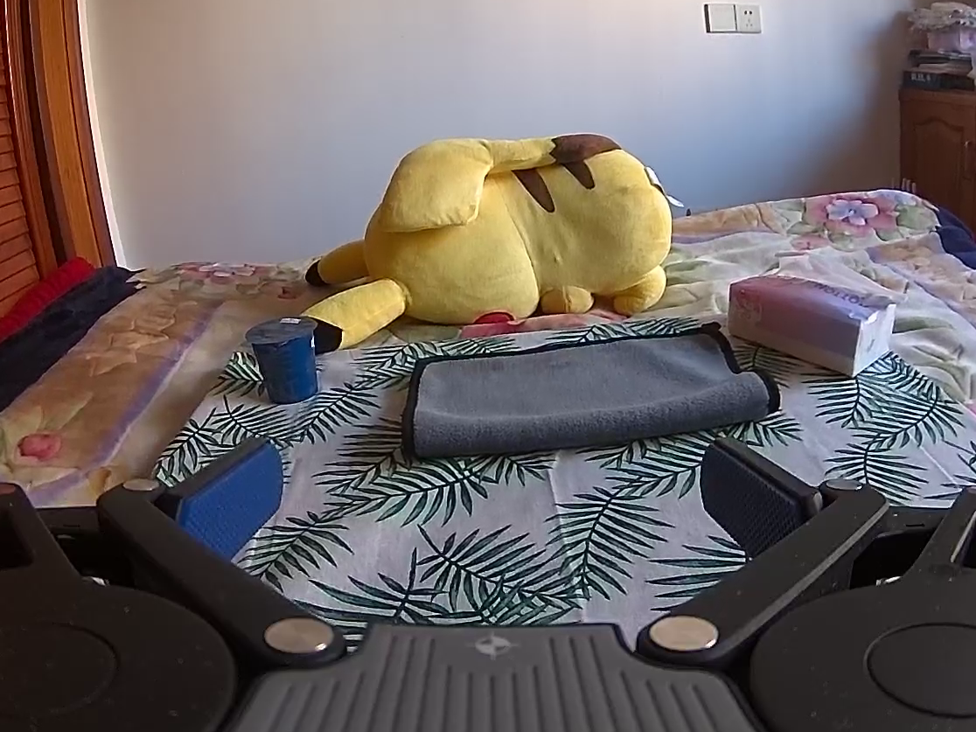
Scanned at equal distance, which of the tissue pack or the yellow plush toy would fill fewer pixels of a time-of-flight sensor's image? Answer: the tissue pack
For a viewer looking at a mirror reflection of this photo, which item sits on the left-hand side, the yellow plush toy or the tissue pack? Answer: the tissue pack
The left gripper takes the yellow plush toy and the right gripper takes the tissue pack, both held across their width. Which gripper is closed further, left arm or right arm? Answer: right arm
If the tissue pack is dragged toward the yellow plush toy, which side of the tissue pack trails, right or left? Answer: right
